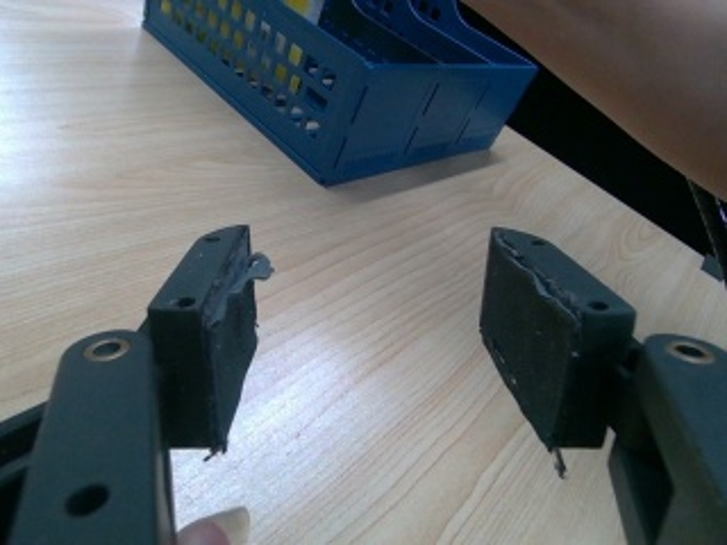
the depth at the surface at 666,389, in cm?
6.6 cm
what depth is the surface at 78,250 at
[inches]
8.9 in
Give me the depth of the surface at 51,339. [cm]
18.9 cm
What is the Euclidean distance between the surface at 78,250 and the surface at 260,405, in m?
0.115 m
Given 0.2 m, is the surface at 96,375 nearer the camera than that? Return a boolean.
true
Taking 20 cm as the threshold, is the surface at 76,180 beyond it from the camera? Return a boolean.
true
